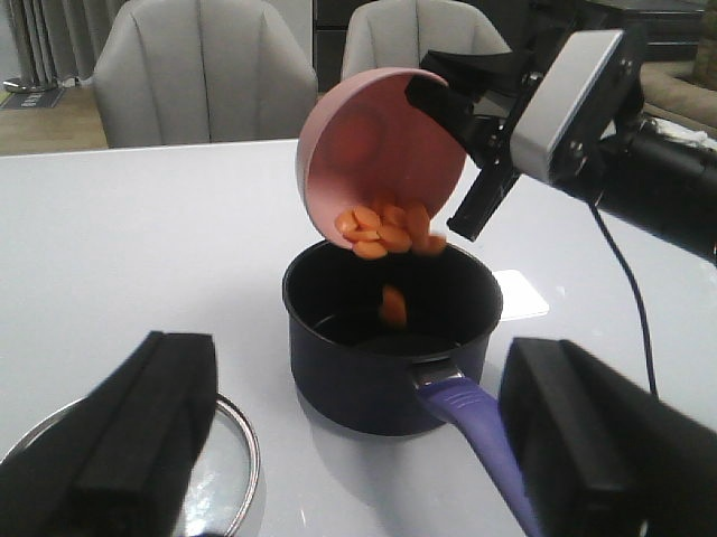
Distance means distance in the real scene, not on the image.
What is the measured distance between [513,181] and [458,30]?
46.35 inches

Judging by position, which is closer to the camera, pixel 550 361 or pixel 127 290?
pixel 550 361

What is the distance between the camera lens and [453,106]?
352mm

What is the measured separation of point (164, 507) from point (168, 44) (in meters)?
1.344

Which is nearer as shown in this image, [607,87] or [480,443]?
[607,87]

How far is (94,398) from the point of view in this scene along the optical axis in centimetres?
8.2

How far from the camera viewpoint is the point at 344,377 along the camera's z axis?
0.376 metres

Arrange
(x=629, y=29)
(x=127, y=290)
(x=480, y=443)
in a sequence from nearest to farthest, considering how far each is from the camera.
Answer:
1. (x=629, y=29)
2. (x=480, y=443)
3. (x=127, y=290)

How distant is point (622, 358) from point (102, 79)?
3.656ft

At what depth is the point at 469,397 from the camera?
32.2cm

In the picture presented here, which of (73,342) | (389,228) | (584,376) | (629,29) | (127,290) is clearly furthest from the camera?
(127,290)

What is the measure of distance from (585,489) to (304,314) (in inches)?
16.43

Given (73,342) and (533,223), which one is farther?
(533,223)

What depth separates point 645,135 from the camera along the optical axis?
1.000 ft

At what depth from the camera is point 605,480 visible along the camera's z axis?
75 mm

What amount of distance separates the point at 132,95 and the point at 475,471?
111.8 cm

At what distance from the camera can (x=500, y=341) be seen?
0.502 metres

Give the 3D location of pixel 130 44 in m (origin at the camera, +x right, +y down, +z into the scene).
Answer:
(-0.499, -0.435, 1.207)

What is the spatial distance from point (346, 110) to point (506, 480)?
0.256m

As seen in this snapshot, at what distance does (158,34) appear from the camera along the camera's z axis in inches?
49.08

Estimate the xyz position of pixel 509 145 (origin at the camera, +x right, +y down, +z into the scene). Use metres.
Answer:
(0.089, -0.058, 0.326)

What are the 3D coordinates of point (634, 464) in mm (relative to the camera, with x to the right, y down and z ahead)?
(38, 31, 77)

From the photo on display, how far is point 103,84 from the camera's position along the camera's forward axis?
3.811ft
